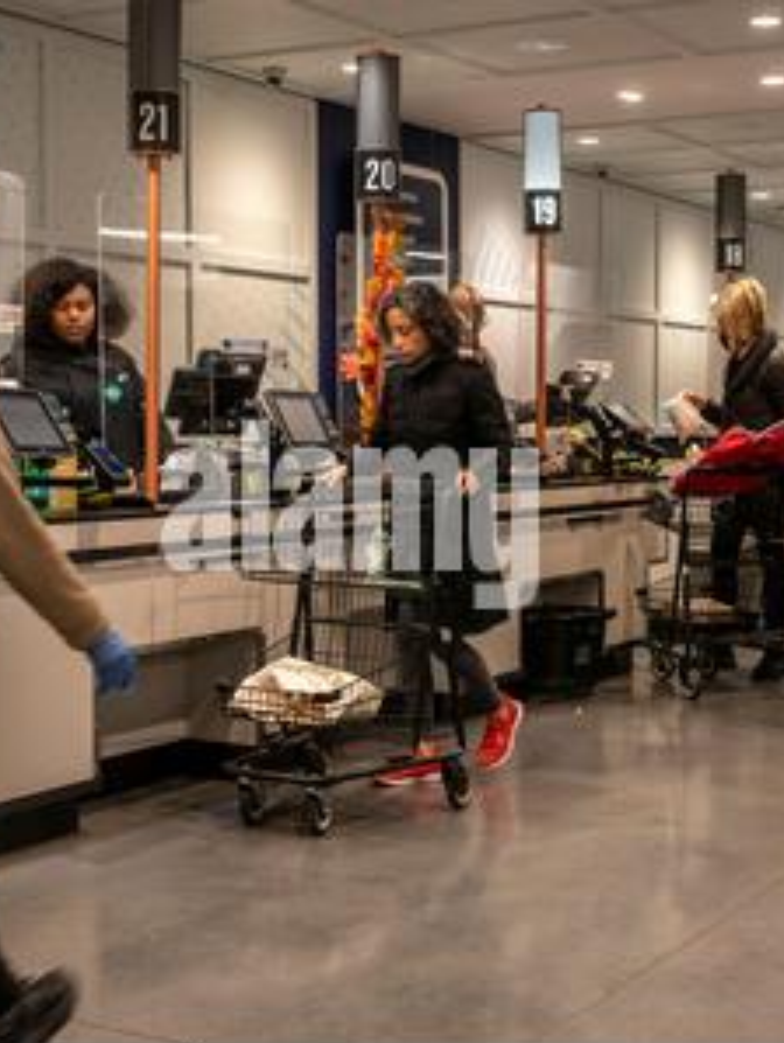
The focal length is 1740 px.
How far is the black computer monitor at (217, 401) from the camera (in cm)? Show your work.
Opposite edges: (165, 401), (255, 401)
True span ~ 32.0 cm
Span in the image = 255 - 165 = 90 px
Depth = focal length * true span / span in the image = 1740 * 32.0 / 90 = 618.7 cm
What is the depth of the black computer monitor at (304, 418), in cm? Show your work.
Opposite edges: (263, 393), (335, 446)
True span ~ 31.4 cm
Span in the image = sqrt((335 - 263)**2 + (446 - 393)**2) = 89 px
Depth = focal length * true span / span in the image = 1740 * 31.4 / 89 = 613.9 cm
